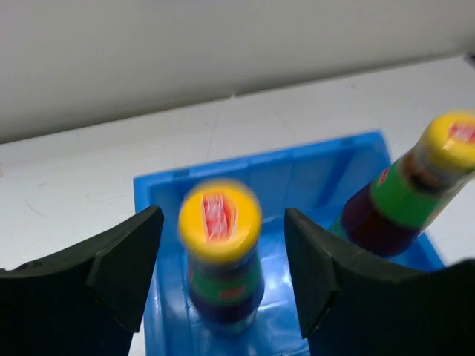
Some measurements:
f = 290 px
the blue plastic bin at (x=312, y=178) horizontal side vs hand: right
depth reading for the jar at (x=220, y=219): 0.126 metres
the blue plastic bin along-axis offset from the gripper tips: 0.087 metres
